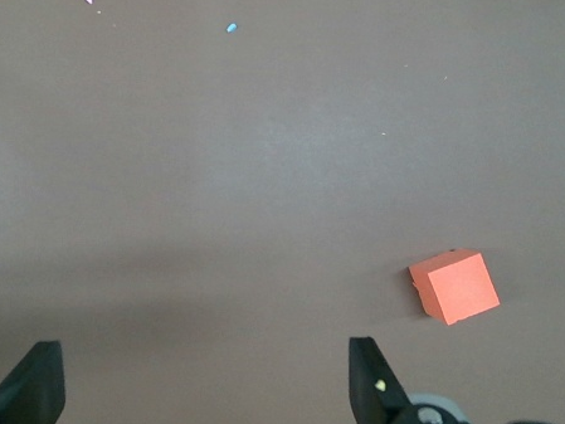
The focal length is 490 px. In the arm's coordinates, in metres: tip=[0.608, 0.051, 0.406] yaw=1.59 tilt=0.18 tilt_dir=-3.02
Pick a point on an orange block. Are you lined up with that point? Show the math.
Orange block: at (453, 279)
Where the gripper would land: (234, 240)
Offset right in the image ≈ 0.231 m
Offset up in the image ≈ -0.041 m
Image right, in the arm's axes = (cos(yaw), sin(yaw)) = (cos(1.59), sin(1.59)) = (-0.019, 1.000)
Image up, in the arm's axes = (-sin(yaw), cos(yaw)) = (-1.000, -0.019)
Move = offset right * image right + offset up * image up = 0.231 * (-0.019, 1.000) + (-0.041) * (-1.000, -0.019) = (0.037, 0.232) m
Target = tip + move = (0.608, 0.051) + (0.037, 0.232) = (0.645, 0.283) m
Length of the move = sqrt(0.037^2 + 0.232^2) = 0.235 m
Lined up (within 0.02 m)? 0.235 >= 0.02, so no
